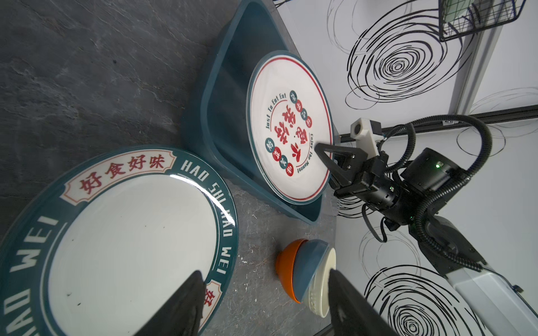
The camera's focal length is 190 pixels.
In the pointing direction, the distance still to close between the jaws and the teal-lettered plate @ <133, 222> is 7.9 cm.
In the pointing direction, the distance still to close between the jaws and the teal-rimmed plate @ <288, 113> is 22.1 cm.
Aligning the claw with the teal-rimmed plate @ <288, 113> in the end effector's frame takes 3.6 cm right and 3.4 cm up.
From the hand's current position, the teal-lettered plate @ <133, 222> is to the left.
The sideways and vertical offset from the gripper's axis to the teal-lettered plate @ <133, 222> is 12.6 cm left and 3.3 cm down.
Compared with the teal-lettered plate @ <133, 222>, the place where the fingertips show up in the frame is lower.
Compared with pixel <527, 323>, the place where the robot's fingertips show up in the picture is higher.
